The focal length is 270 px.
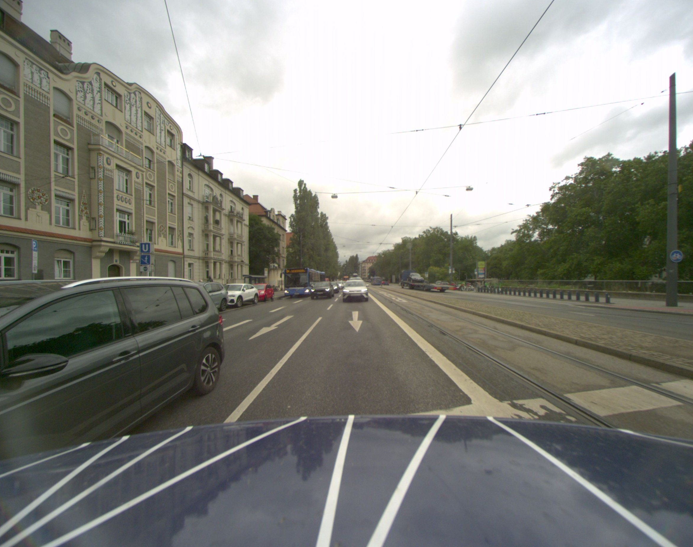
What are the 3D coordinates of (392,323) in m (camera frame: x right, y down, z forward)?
(1.63, 1.76, 9.44)

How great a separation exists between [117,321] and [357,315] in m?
10.1

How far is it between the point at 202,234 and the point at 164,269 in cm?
880

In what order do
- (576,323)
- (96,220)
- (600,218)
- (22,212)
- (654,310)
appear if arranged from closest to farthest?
(576,323) → (654,310) → (22,212) → (96,220) → (600,218)

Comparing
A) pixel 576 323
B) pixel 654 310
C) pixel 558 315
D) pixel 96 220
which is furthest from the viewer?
pixel 96 220

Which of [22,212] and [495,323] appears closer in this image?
[495,323]

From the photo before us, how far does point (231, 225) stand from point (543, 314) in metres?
45.2

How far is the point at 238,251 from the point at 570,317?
47.0 m

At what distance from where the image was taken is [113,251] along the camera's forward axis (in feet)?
76.7

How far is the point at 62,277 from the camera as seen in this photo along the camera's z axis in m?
21.5

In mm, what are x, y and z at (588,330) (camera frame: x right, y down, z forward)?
(6297, 1487, 6859)

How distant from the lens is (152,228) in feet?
92.5

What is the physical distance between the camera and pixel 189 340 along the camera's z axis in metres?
3.36

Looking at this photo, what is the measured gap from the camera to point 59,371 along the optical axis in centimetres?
231

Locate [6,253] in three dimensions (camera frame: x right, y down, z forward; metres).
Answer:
(-20.21, -1.14, 16.51)

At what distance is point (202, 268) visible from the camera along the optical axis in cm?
3678

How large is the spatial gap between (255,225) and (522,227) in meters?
59.0

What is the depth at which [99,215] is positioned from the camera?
2150 cm

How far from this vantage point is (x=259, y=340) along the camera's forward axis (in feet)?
25.6

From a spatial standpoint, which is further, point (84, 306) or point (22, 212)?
point (22, 212)

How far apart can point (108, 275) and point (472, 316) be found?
27.8 meters

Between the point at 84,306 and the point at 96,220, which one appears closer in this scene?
the point at 84,306

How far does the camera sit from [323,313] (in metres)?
13.1
